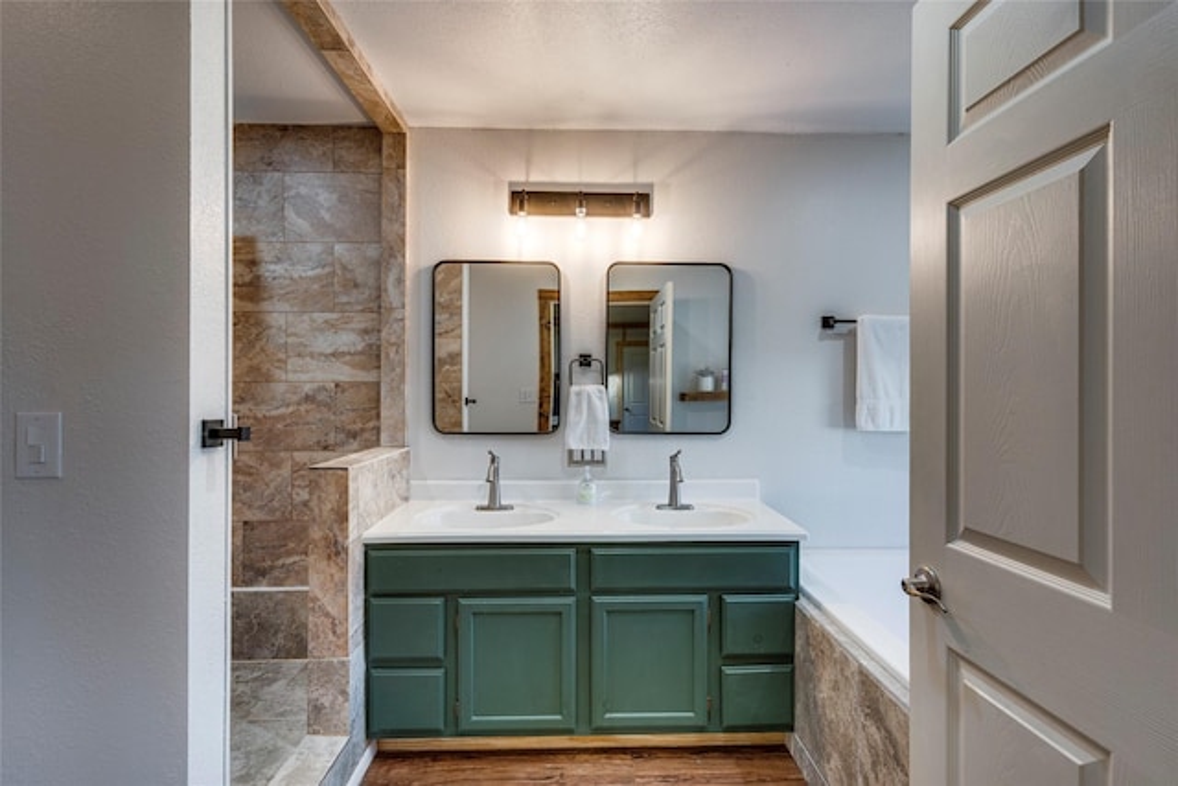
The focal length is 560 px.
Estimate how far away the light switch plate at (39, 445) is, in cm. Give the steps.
Edge pixels: (39, 412), (39, 479)
True size ≈ 12.6 cm
Size in pixels = 479 - 412 = 67 px
Depth = focal length * true size / size in pixels = 560 * 12.6 / 67 = 105.3 cm
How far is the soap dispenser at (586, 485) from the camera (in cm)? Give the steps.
Edge pixels: (586, 466), (586, 504)
True size ≈ 16.5 cm
Size in pixels = 504 - 466 = 38 px
Depth = focal length * true size / size in pixels = 560 * 16.5 / 38 = 243.2 cm
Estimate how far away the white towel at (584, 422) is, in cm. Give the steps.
Edge pixels: (587, 384), (587, 451)
True size ≈ 29.1 cm
Size in pixels = 451 - 384 = 67 px
Depth = focal length * true size / size in pixels = 560 * 29.1 / 67 = 243.2 cm
